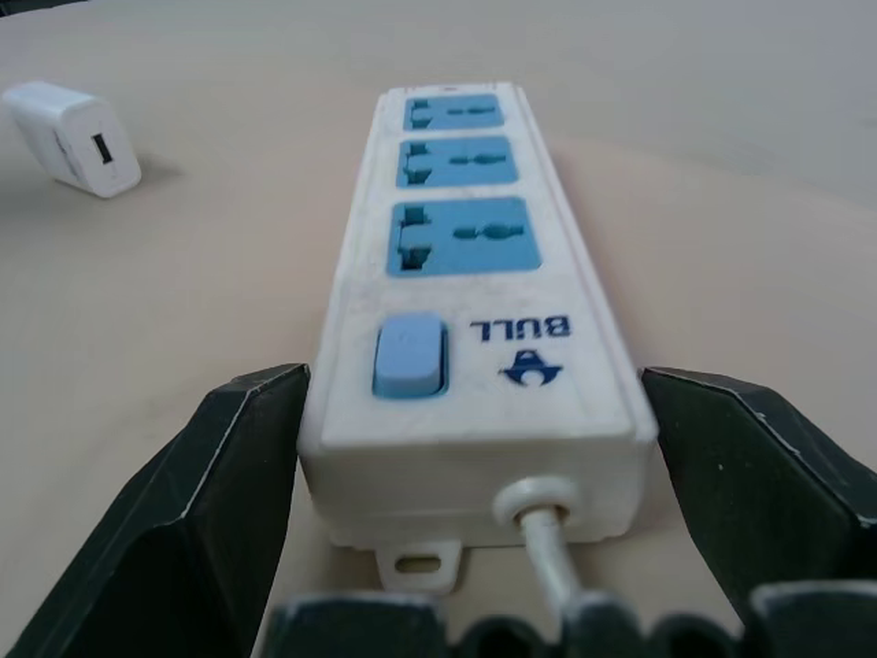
> If a tape measure were stretched from the power strip located at column 476, row 398 to the small white boxy plastic charger located at column 71, row 129, which way would it unroll in the image, right or left?
Left.
> If the image is given a quarter turn clockwise, would the power strip located at column 476, row 398 end up below or above the small white boxy plastic charger located at column 71, row 129?
Below.
